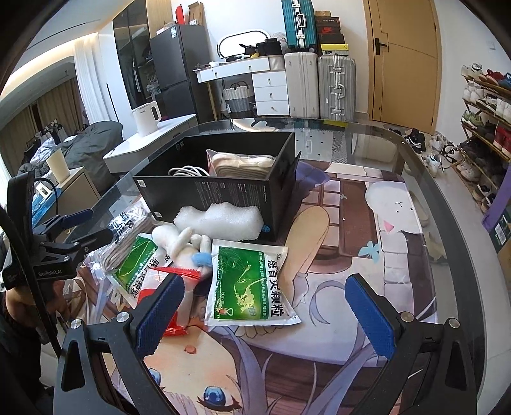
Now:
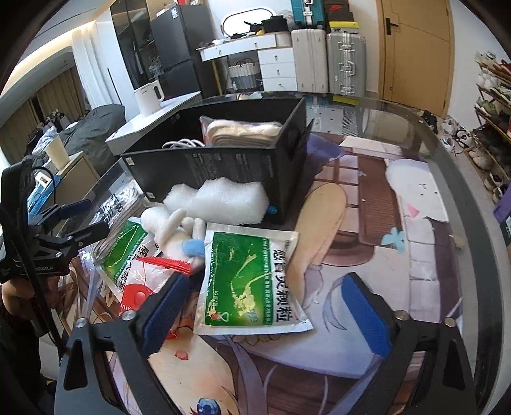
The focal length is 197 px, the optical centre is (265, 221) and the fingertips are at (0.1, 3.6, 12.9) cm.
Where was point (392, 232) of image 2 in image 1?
[368, 245]
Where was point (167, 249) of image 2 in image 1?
[178, 260]
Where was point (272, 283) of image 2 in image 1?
[267, 286]
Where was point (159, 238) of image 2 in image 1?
[172, 252]
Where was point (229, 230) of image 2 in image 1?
[231, 245]
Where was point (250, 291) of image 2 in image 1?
[250, 292]
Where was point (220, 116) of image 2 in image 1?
[222, 149]
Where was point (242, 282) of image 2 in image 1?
[243, 285]
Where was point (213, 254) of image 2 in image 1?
[219, 263]
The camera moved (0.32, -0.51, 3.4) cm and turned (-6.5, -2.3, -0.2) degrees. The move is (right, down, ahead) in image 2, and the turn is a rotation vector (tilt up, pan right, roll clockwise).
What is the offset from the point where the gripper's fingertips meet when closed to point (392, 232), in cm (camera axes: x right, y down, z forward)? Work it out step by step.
Match in image 1: (368, 245)
Lens distortion: too large to triangulate
Depth ≈ 14.6 cm
Right of the camera ≈ 11.2 cm
Down from the camera ≈ 1.0 cm
From the fingertips = (right, down, depth) - fingertips = (11.2, 1.0, 14.6) - (0.1, 3.6, 12.9) = (11.1, -2.6, 1.7) cm
Is that point where the fingertips would close? no
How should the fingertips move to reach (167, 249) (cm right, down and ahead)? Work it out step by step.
Match in image 1: (178, 260)
Lens distortion: too large to triangulate
Depth ≈ 13.7 cm
Right of the camera ≈ -7.5 cm
Down from the camera ≈ 2.2 cm
From the fingertips = (right, down, depth) - fingertips = (-7.5, 2.2, 13.7) - (0.1, 3.6, 12.9) = (-7.6, -1.4, 0.8) cm
Is that point where the fingertips would close? no
